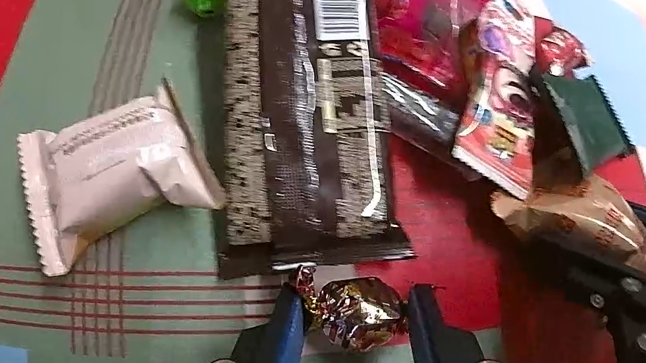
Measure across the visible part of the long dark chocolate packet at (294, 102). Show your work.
True size ≈ 5.1 cm
Edges: (225, 110), (383, 92)
Size in pixels = √((383 − 225)² + (110 − 92)²) = 159 px
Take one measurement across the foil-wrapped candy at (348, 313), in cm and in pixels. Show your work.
True size ≈ 2.1 cm
Edges: (342, 348), (355, 278)
Size in pixels = √((355 − 342)² + (348 − 278)²) = 71 px
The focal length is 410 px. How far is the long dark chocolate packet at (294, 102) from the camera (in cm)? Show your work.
Distance from the camera = focal length × true size ÷ size in pixels = 410 × 5.1 ÷ 159 = 13.2 cm
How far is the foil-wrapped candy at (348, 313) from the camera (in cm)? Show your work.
Distance from the camera = focal length × true size ÷ size in pixels = 410 × 2.1 ÷ 71 = 12.1 cm
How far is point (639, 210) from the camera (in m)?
0.15
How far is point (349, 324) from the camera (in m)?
0.11
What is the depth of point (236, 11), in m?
0.12
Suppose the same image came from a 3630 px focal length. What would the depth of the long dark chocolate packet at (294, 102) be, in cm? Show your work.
Distance from the camera = focal length × true size ÷ size in pixels = 3630 × 5.1 ÷ 159 = 116.4 cm
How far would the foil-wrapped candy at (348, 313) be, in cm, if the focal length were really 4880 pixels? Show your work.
Distance from the camera = focal length × true size ÷ size in pixels = 4880 × 2.1 ÷ 71 = 144.3 cm
